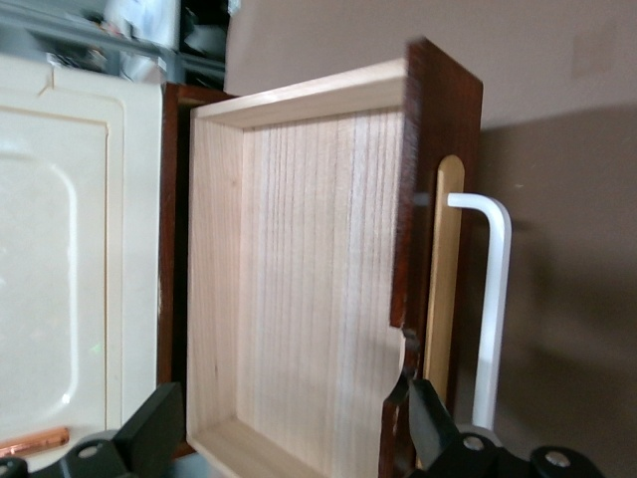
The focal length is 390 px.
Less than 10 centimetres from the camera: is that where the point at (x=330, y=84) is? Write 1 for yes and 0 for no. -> 0
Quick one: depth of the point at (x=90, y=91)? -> 29.1 centimetres
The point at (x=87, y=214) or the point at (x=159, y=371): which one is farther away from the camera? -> the point at (x=159, y=371)
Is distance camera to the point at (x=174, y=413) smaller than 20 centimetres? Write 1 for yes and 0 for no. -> 1
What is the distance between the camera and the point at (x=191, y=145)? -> 33.7 centimetres
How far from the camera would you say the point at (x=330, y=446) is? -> 32.4 centimetres
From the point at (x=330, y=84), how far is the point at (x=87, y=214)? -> 21.7 centimetres
